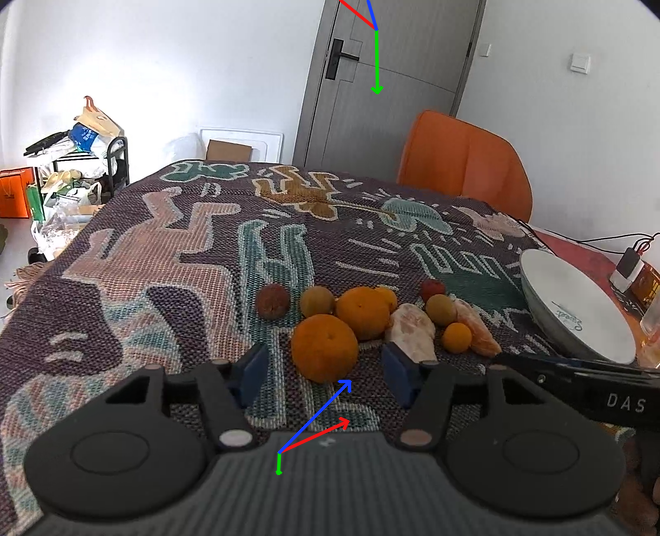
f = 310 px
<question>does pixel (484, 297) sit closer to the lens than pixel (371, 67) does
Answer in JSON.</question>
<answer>{"result": true}</answer>
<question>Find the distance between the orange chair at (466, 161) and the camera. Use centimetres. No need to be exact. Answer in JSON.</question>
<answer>{"result_cm": 80}</answer>
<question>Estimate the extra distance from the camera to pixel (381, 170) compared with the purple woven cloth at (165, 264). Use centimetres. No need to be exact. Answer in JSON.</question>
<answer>{"result_cm": 151}</answer>
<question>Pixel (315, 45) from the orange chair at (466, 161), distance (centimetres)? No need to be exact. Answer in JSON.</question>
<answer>{"result_cm": 107}</answer>
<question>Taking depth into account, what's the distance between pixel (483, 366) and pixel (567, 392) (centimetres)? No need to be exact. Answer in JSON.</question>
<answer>{"result_cm": 12}</answer>
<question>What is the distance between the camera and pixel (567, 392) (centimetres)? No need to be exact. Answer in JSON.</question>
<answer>{"result_cm": 11}</answer>
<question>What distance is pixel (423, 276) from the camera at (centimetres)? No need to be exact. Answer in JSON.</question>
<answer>{"result_cm": 31}</answer>
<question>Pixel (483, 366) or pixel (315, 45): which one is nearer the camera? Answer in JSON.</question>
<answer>{"result": "pixel (483, 366)"}</answer>
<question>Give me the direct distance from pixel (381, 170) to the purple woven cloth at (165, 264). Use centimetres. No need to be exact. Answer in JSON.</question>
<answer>{"result_cm": 170}</answer>
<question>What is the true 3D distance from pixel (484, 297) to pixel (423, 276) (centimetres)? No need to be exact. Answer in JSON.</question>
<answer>{"result_cm": 7}</answer>
